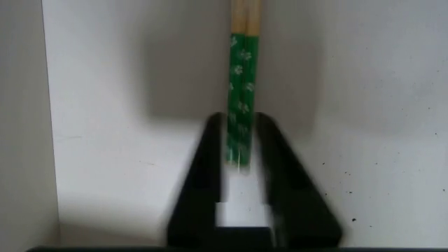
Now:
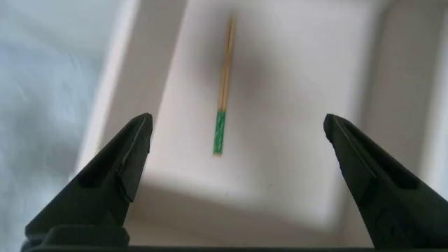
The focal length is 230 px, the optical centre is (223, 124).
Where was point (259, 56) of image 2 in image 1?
out of view
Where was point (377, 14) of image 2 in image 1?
out of view
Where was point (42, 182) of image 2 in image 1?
out of view
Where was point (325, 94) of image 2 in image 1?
out of view
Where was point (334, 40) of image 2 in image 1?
out of view
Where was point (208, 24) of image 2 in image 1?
out of view
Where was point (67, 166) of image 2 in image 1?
out of view
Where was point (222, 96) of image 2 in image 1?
out of view
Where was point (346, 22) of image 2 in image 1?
out of view
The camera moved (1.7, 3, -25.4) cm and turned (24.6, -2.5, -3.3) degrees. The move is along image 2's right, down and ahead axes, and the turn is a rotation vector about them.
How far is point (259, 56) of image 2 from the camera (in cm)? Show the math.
Match in image 1: out of view, so can't triangulate
Estimated depth ≈ 38.2 cm
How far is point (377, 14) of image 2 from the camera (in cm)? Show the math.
Match in image 1: out of view, so can't triangulate
Estimated depth ≈ 33.9 cm
